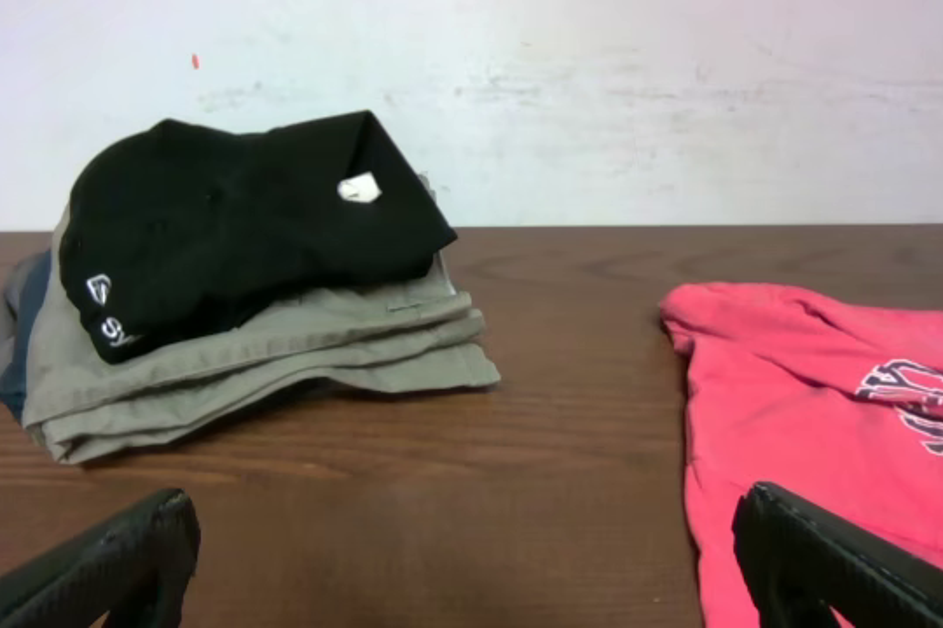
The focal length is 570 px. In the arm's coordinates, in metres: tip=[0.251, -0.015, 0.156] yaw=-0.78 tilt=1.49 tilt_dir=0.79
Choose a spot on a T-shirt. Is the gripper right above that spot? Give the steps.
T-shirt: pixel (854, 407)
Spot straight below the gripper: below the image
Error right in the image: about 0.255 m
Error up in the image: about 0.214 m
Image right, in the arm's axes = (cos(yaw), sin(yaw)) = (cos(-0.78), sin(-0.78)) = (0.711, -0.703)
Image up, in the arm's axes = (-sin(yaw), cos(yaw)) = (0.703, 0.711)
Move = error right * image right + error up * image up = 0.255 * (0.711, -0.703) + 0.214 * (0.703, 0.711) = (0.332, -0.027) m
Target = tip + move = (0.251, -0.015) + (0.332, -0.027) = (0.583, -0.042) m
Distance to move = sqrt(0.332^2 + (-0.027)^2) = 0.333 m
Lined up (within 0.02 m)? 0.333 >= 0.02, so no
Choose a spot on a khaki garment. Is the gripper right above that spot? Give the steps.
Khaki garment: pixel (378, 339)
Spot straight below the gripper: below the image
Error right in the image: about -0.051 m
Error up in the image: about 0.234 m
Image right, in the arm's axes = (cos(yaw), sin(yaw)) = (cos(-0.78), sin(-0.78)) = (0.711, -0.703)
Image up, in the arm's axes = (-sin(yaw), cos(yaw)) = (0.703, 0.711)
Move = error right * image right + error up * image up = -0.051 * (0.711, -0.703) + 0.234 * (0.703, 0.711) = (0.128, 0.202) m
Target = tip + move = (0.251, -0.015) + (0.128, 0.202) = (0.379, 0.187) m
Distance to move = sqrt(0.128^2 + 0.202^2) = 0.239 m
Lined up (within 0.02 m)? 0.239 >= 0.02, so no
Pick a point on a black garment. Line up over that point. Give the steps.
Black garment: pixel (213, 224)
Spot straight below the gripper: below the image
Error right in the image: about -0.149 m
Error up in the image: about 0.251 m
Image right, in the arm's axes = (cos(yaw), sin(yaw)) = (cos(-0.78), sin(-0.78)) = (0.711, -0.703)
Image up, in the arm's axes = (-sin(yaw), cos(yaw)) = (0.703, 0.711)
Move = error right * image right + error up * image up = -0.149 * (0.711, -0.703) + 0.251 * (0.703, 0.711) = (0.071, 0.283) m
Target = tip + move = (0.251, -0.015) + (0.071, 0.283) = (0.322, 0.268) m
Distance to move = sqrt(0.071^2 + 0.283^2) = 0.292 m
Lined up before moving (within 0.02 m)? 0.292 >= 0.02, so no
